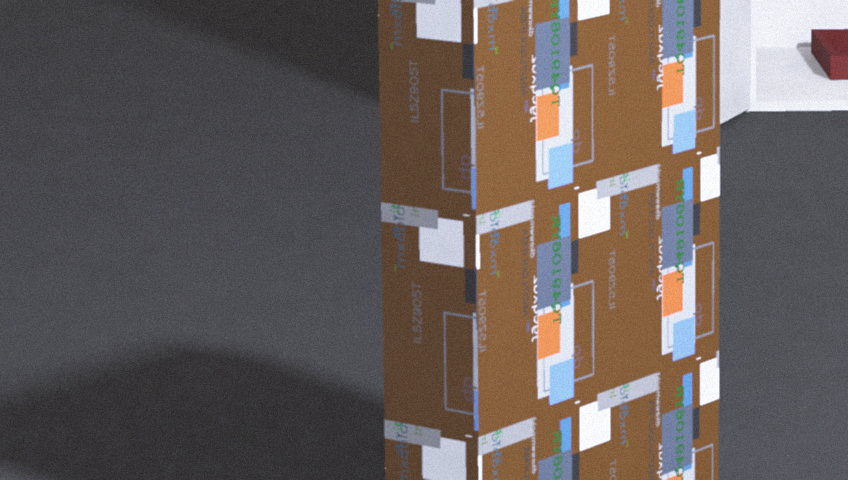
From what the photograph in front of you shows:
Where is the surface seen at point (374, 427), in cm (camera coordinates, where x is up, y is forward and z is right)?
(-10.1, 202.9, -2.7)

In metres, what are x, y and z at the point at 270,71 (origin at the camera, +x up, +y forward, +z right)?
(0.140, 3.145, -0.128)

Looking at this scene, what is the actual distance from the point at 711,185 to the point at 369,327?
47.8cm

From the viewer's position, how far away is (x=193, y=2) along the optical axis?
3524mm

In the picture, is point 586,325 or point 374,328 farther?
point 374,328

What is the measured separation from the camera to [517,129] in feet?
5.512

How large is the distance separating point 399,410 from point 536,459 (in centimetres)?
6.8

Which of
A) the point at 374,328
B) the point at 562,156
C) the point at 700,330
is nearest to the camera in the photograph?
the point at 562,156

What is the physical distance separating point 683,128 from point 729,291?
1.825 ft

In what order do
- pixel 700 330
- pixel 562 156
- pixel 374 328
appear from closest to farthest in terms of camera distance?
pixel 562 156 < pixel 700 330 < pixel 374 328

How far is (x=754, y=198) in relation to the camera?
2609 millimetres

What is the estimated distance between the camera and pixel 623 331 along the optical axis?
1.767 m

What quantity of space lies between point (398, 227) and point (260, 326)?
0.576 m

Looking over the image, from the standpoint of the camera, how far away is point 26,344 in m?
2.222

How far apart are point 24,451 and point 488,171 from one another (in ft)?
1.399

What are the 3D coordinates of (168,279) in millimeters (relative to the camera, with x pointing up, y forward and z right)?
(-25, 2386, -161)

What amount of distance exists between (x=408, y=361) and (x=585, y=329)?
0.092 metres

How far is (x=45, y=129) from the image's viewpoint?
289.9 centimetres

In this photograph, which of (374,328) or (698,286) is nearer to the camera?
(698,286)

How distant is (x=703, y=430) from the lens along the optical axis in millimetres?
1833

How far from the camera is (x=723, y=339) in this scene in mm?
2212

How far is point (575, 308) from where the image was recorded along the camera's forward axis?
1.733 m
